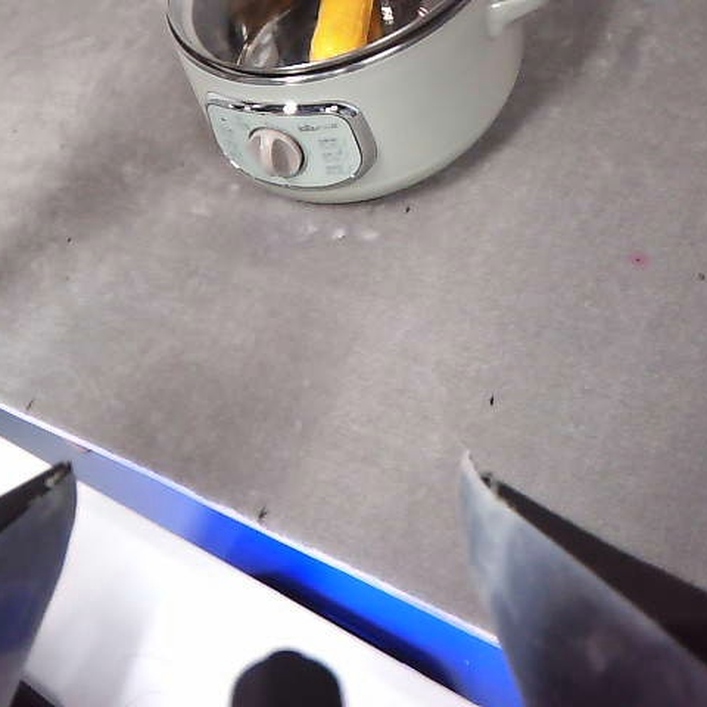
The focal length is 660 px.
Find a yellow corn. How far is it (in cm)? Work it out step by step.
Position in the image: (333, 33)
Endpoints: (315, 26), (367, 34)
Apparent span = √((367 - 315)² + (34 - 26)²) = 53 px
Physical span ≈ 4.1 cm
Distance = focal length · physical span / apparent span = 660 · 4.1 / 53 = 51.1 cm
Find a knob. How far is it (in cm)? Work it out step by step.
Position in the image: (277, 153)
Endpoints: (255, 131), (297, 172)
Apparent span = √((297 - 255)² + (172 - 131)²) = 59 px
Physical span ≈ 3.9 cm
Distance = focal length · physical span / apparent span = 660 · 3.9 / 59 = 43.6 cm
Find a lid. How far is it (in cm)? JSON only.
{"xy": [264, 37], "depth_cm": 55.3}
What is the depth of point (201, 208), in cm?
56.2
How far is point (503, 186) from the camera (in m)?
0.48
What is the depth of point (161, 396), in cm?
49.1
